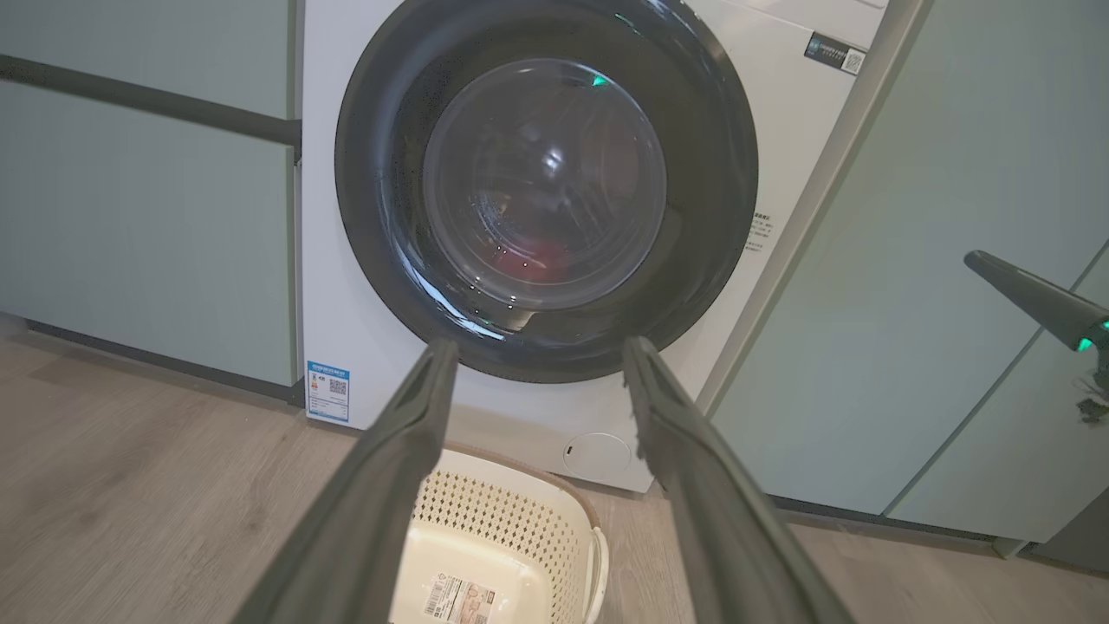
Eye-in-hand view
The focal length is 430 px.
camera-nearest of the red clothes and the blue label: The red clothes
the blue label aperture needed: 8 centimetres
